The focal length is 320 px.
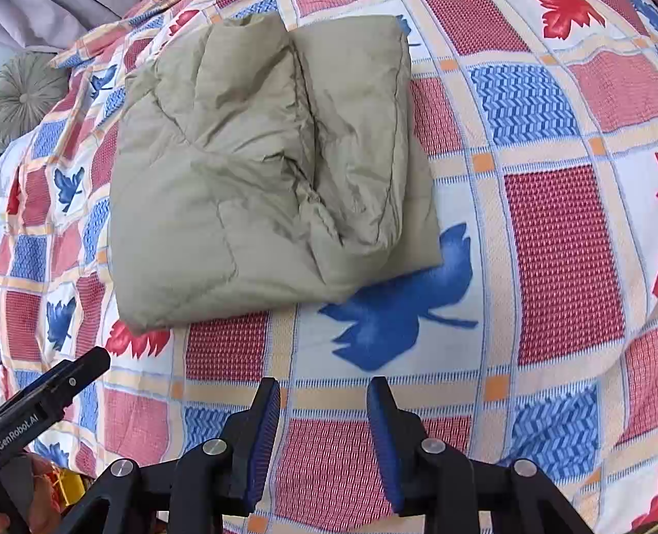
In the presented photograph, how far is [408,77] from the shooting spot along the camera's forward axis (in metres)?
0.191

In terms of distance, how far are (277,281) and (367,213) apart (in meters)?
0.062

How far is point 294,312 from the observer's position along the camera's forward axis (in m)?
0.264

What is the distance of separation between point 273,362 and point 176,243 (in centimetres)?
13.0

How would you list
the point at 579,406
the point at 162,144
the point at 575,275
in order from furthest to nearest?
the point at 162,144
the point at 575,275
the point at 579,406

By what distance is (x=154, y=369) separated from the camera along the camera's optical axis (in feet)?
1.013

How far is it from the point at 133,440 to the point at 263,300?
306 mm

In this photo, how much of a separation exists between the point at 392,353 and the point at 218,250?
142mm

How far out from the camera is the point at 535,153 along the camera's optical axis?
217mm

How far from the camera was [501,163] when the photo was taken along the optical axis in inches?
8.95

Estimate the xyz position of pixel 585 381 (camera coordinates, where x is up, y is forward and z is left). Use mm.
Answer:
(-73, 159, -184)

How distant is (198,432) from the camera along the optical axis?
0.267 metres

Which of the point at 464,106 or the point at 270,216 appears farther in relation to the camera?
the point at 464,106

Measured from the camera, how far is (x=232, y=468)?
0.065m

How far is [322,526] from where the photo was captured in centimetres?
18.6

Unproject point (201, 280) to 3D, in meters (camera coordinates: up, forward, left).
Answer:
(-0.007, 0.186, 0.079)

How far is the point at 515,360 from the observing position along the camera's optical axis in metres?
0.191

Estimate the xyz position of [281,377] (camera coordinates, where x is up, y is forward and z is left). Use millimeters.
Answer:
(-92, 253, 40)

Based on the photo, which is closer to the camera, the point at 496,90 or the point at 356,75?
the point at 356,75

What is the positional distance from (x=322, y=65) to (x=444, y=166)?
12.7 cm

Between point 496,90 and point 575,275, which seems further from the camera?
point 496,90

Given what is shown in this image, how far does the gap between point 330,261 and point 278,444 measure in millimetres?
168

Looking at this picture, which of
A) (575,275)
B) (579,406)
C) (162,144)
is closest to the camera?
(579,406)
